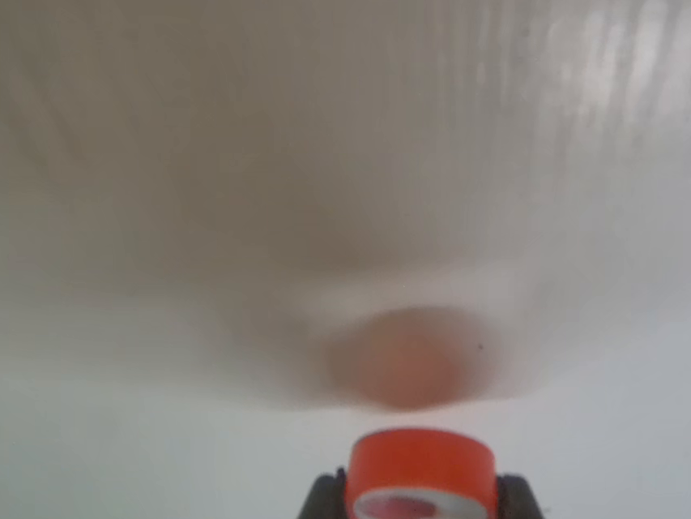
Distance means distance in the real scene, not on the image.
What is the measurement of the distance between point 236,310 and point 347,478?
3.2cm

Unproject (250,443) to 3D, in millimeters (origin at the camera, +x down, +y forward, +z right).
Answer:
(36, 124, -19)

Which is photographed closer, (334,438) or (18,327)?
(18,327)

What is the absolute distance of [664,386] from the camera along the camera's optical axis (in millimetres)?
102

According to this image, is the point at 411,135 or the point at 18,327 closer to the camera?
the point at 411,135

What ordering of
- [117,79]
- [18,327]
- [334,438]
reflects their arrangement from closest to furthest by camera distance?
[117,79] → [18,327] → [334,438]

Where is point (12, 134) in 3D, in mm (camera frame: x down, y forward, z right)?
(-15, 71, -40)

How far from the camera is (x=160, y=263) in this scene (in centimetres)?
8.6

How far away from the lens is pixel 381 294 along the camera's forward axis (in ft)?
0.290

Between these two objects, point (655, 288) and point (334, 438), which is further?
point (334, 438)

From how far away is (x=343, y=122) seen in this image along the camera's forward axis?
66mm

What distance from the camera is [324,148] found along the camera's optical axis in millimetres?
69

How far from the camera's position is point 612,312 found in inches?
3.46

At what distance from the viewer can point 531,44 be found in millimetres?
56

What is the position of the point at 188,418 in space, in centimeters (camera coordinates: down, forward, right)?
(2.9, 11.7, -3.0)

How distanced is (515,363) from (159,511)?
99mm

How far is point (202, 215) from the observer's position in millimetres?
79

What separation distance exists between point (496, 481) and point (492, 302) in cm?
2.8

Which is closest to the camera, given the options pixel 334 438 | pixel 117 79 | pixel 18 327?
pixel 117 79

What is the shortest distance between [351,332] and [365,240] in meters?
0.021

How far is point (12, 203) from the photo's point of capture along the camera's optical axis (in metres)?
0.079

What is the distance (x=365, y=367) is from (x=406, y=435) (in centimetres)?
1.5

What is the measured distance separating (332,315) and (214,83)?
0.042 m
